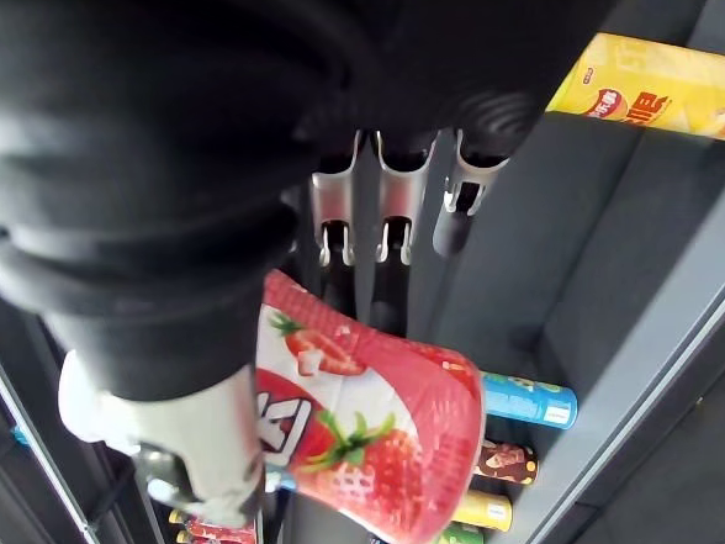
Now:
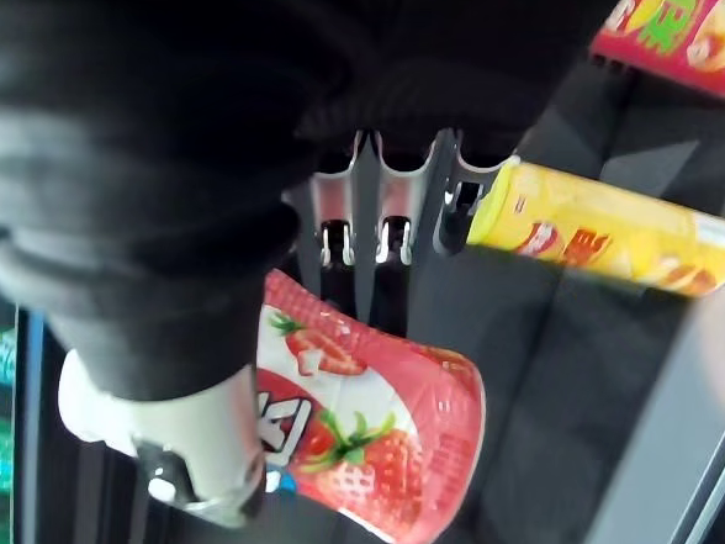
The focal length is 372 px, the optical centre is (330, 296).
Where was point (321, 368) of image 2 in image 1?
moved
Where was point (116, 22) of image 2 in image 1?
on the gripper
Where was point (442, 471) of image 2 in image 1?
moved
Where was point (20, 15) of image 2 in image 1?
on the gripper
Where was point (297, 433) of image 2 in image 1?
moved
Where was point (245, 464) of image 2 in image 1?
on the gripper
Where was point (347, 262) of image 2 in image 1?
on the gripper
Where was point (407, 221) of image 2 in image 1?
on the gripper
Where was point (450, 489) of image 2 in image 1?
moved
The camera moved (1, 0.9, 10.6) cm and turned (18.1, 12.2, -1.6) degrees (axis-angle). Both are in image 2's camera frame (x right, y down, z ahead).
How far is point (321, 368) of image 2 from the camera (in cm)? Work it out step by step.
Match in image 1: it moved, so can't triangulate
Depth ≈ 10.3 cm
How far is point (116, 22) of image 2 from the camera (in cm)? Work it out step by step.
Match in image 1: it moves with the camera, so can't triangulate
Depth ≈ 3.7 cm
